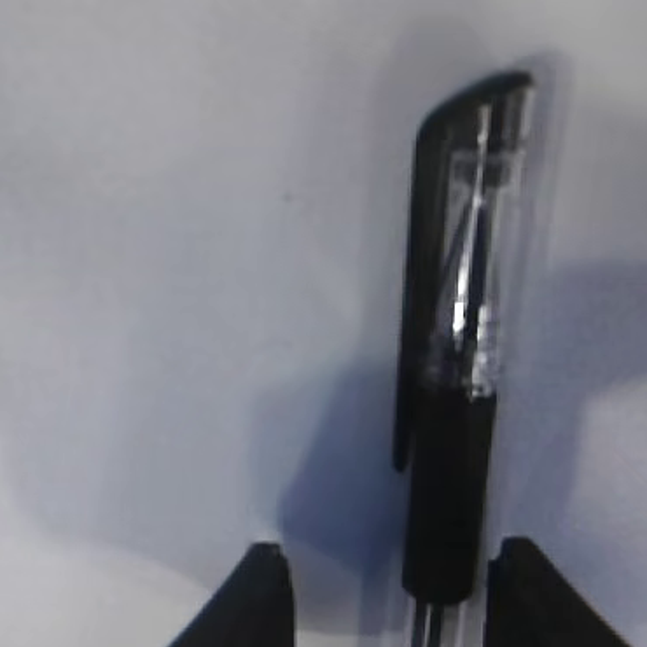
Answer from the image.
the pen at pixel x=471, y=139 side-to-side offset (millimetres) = 10 to the right
